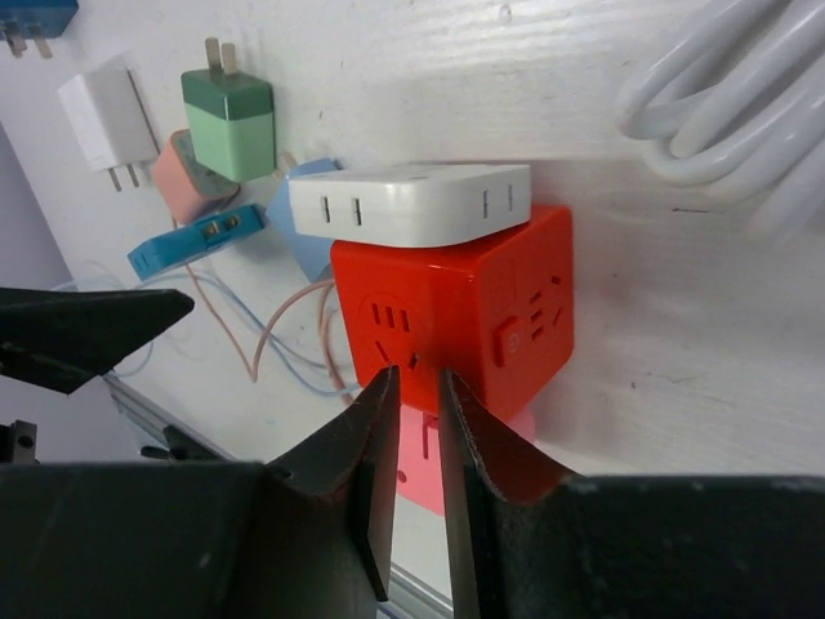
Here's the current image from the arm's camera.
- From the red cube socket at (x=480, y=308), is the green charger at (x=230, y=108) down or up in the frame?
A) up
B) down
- A
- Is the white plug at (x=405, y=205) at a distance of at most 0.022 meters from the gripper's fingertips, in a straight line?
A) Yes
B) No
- B
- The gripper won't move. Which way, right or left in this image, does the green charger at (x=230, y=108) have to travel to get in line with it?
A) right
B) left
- A
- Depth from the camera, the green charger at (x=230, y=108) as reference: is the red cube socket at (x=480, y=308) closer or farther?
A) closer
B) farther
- A
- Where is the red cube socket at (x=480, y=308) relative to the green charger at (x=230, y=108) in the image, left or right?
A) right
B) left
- A
